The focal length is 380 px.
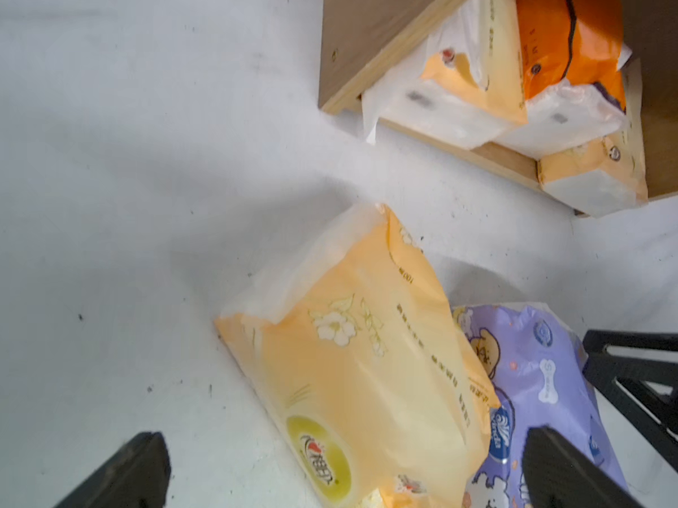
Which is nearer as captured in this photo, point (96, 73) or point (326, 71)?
point (96, 73)

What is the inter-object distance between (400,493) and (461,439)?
0.099ft

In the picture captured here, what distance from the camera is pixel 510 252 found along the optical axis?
1.040ft

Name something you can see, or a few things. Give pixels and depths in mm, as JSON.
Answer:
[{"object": "peach-orange pack", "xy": [361, 370], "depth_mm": 146}]

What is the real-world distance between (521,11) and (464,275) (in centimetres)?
17.0

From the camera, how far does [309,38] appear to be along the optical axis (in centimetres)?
22.9

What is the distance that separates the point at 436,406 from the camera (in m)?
0.15

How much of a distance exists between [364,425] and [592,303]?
34.0cm

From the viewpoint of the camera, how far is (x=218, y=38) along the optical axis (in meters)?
0.19

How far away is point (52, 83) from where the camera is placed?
0.483ft

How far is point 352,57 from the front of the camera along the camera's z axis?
0.661 ft

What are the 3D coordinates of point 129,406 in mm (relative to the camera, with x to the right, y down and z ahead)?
(-82, 55, 150)

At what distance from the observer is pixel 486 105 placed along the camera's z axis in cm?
21.0

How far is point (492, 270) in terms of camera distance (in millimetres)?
298

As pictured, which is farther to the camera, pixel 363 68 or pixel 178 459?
pixel 363 68

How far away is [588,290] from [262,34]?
14.67 inches

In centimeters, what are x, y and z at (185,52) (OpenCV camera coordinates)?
(-7.6, -9.4, 18.1)
